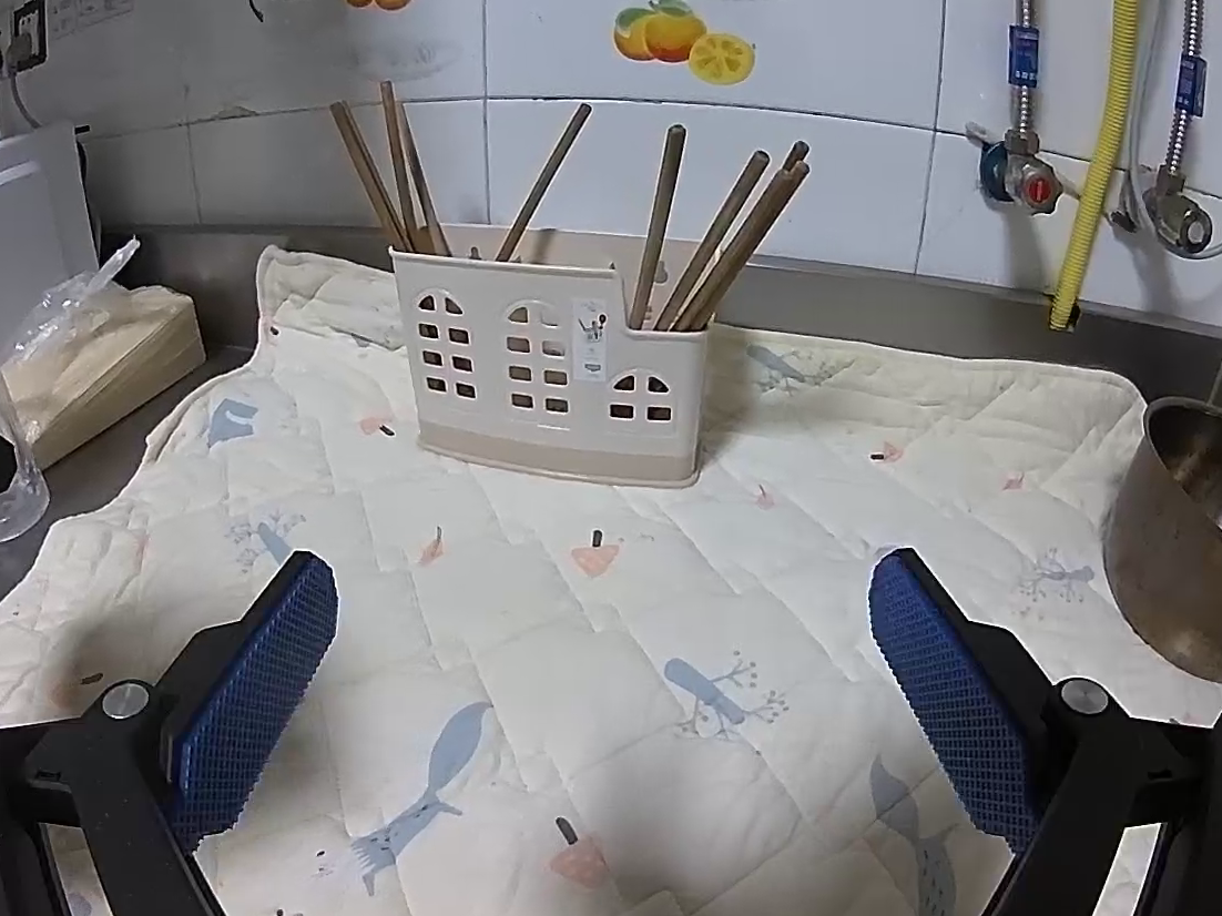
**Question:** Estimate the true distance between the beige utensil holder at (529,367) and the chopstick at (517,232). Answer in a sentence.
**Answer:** That's roughly 83 millimetres.

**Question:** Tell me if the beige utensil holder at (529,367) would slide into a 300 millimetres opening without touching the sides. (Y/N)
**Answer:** Y

